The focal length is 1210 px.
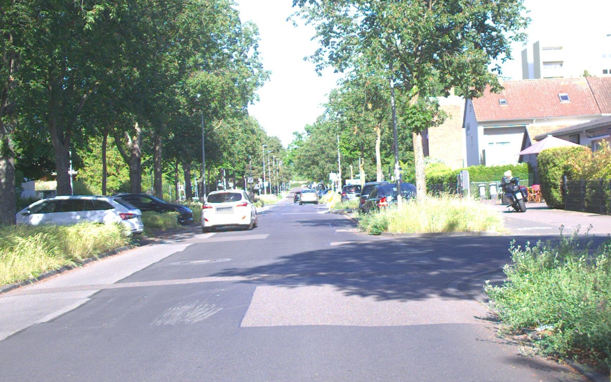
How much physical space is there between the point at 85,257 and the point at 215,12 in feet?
51.2

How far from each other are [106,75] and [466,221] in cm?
1757

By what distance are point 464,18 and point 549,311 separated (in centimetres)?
2311

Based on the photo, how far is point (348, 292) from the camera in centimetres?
1655

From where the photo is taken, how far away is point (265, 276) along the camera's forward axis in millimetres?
19595

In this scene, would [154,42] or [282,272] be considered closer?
[282,272]

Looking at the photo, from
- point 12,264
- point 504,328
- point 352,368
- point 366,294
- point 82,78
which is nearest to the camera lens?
point 352,368

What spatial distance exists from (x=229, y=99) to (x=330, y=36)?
21265 mm

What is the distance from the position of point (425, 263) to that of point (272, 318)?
818cm

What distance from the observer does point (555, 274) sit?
12.4 meters

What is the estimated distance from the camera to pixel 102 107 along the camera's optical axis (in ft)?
154

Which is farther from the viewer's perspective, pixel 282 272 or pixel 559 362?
pixel 282 272

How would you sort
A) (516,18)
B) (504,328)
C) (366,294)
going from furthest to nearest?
(516,18) > (366,294) > (504,328)

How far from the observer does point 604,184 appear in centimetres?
3843

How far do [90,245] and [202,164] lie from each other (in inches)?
1957

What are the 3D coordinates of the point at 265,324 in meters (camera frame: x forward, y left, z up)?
(13.19, 0.44, -1.45)

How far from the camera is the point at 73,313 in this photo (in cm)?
1522

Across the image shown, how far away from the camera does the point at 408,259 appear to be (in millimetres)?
22322

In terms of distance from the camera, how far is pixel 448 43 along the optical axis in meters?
34.1

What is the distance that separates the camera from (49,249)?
23.3 meters

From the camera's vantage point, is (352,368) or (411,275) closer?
(352,368)

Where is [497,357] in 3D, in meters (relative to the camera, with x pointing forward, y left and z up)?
(10.34, -1.65, -1.42)

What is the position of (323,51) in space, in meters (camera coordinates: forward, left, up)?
(34.64, -0.52, 3.97)
